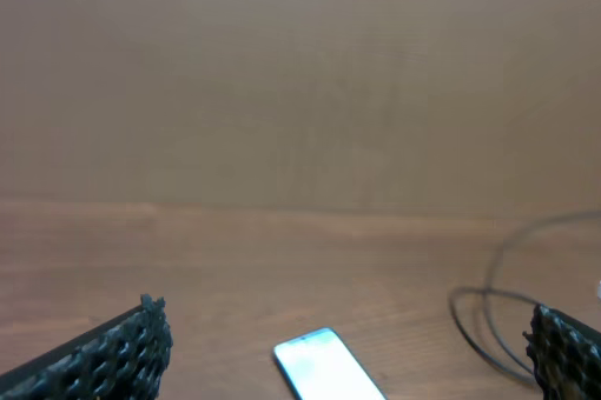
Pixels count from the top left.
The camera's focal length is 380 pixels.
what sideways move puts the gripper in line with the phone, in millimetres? Left: 28 millimetres
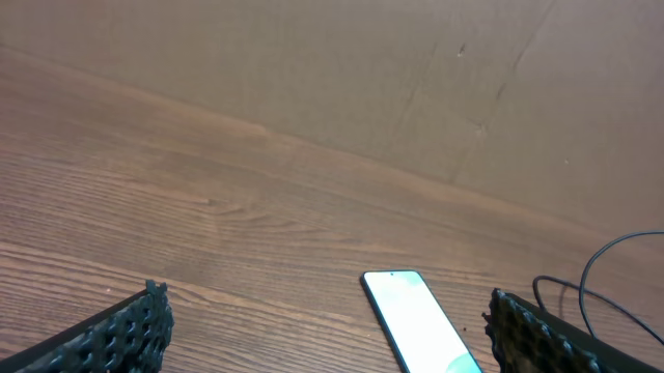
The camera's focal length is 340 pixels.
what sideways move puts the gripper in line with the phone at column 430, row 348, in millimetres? Right: 88 millimetres
